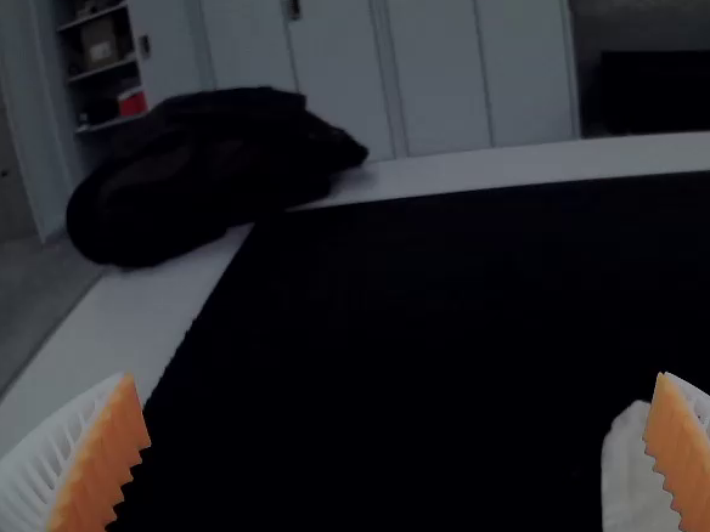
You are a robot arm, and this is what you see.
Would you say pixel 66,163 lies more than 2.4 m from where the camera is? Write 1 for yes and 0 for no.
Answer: 1
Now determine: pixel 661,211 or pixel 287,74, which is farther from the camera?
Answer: pixel 287,74
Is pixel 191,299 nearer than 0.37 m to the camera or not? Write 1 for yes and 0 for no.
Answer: 0
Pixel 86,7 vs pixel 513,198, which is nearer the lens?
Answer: pixel 513,198
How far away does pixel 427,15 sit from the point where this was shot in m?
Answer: 3.2
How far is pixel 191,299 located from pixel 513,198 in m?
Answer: 0.4
